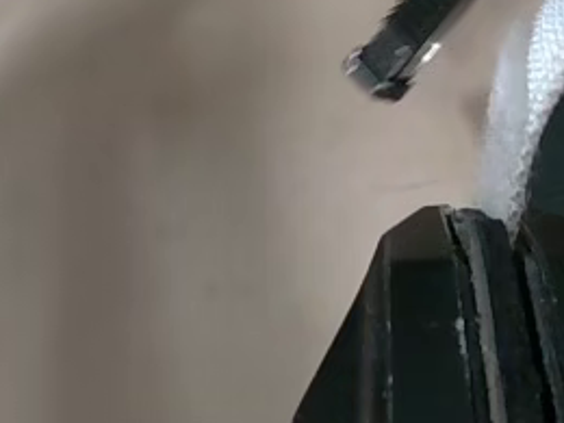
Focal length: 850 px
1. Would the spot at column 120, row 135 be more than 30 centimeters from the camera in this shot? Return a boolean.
false
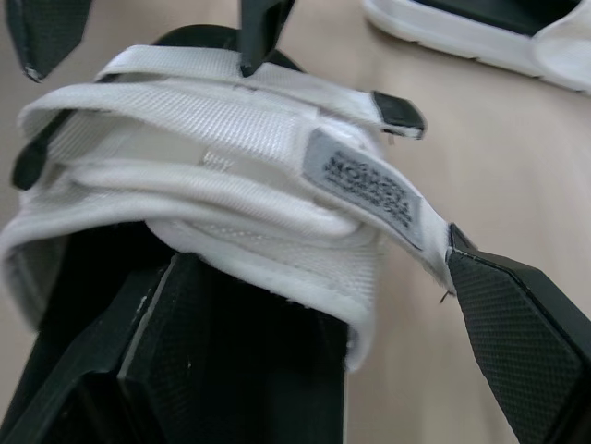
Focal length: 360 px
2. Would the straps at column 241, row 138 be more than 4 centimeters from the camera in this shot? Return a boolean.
true
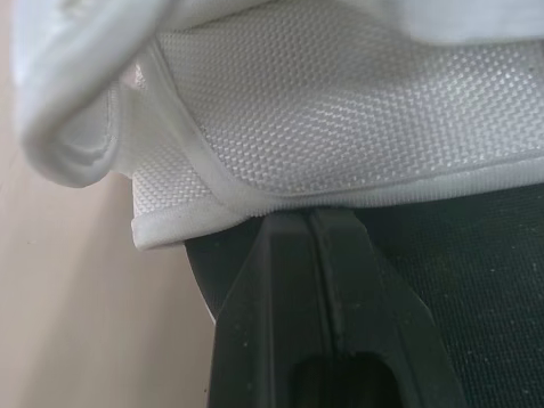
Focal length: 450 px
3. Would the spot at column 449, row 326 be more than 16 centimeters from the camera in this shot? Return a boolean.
false
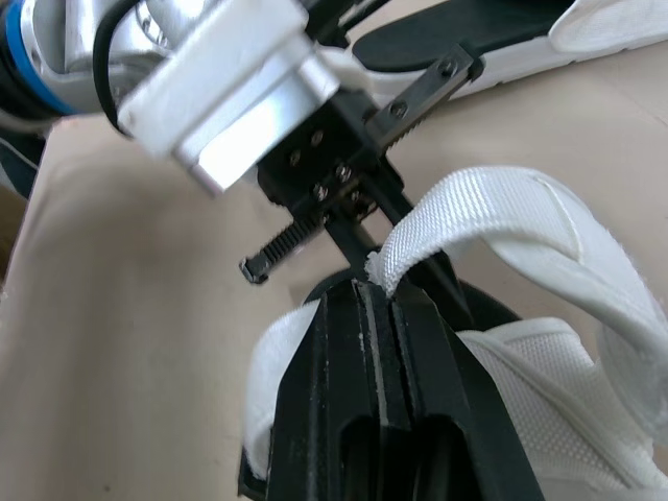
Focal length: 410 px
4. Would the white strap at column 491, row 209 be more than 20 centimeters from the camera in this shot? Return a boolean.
false
